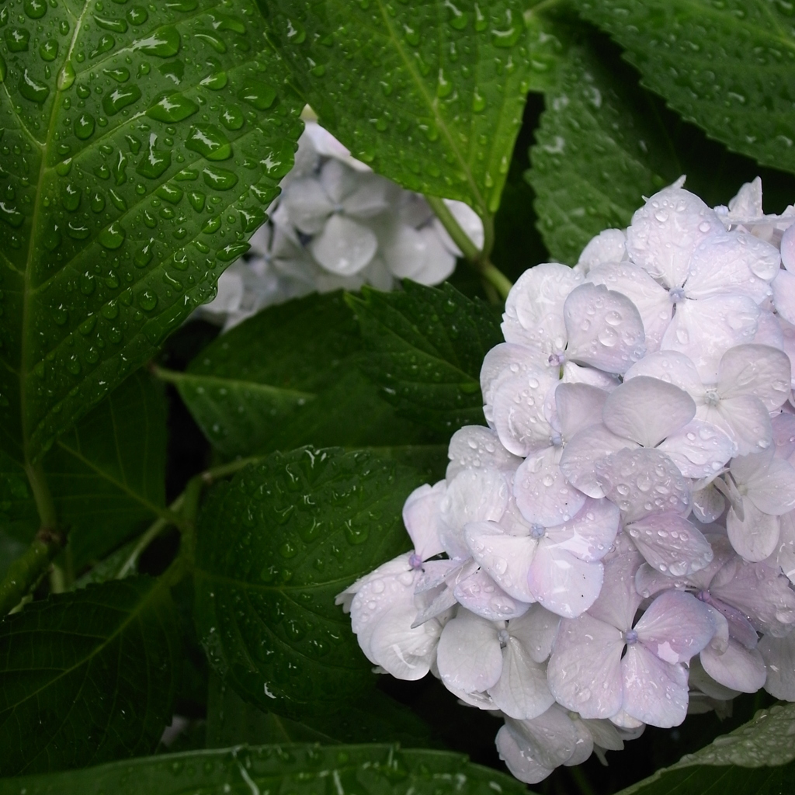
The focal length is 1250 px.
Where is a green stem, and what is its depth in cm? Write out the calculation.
Location: (471, 248)
Endpoints: (433, 196), (508, 291)
Size in pixels = sqrt((508 - 433)^2 + (291 - 196)^2) = 121 px
Actual size: about 3.0 cm
Distance from the camera = focal length * actual size / size in pixels = 1250 * 3.0 / 121 = 31.0 cm
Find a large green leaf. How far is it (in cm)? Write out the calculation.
Location: (289, 383)
Endpoints: (161, 373), (423, 433)
Size in pixels = sqrt((423 - 161)^2 + (433 - 373)^2) = 269 px
Actual size: about 7.5 cm
Distance from the camera = focal length * actual size / size in pixels = 1250 * 7.5 / 269 = 34.9 cm
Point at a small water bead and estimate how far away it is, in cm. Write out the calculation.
Location: (172, 108)
Endpoints: (146, 112), (197, 105)
Size in pixels = sqrt((197 - 146)^2 + (112 - 105)^2) = 51 px
Actual size: about 1.0 cm
Distance from the camera = focal length * actual size / size in pixels = 1250 * 1.0 / 51 = 24.5 cm
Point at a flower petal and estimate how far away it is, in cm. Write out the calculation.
Location: (588, 667)
Endpoints: (583, 615), (591, 717)
Size in pixels = sqrt((591 - 583)^2 + (717 - 615)^2) = 102 px
Actual size: about 1.9 cm
Distance from the camera = focal length * actual size / size in pixels = 1250 * 1.9 / 102 = 23.3 cm
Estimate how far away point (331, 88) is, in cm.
27.2
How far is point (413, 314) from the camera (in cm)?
28.4
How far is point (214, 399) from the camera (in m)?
0.353
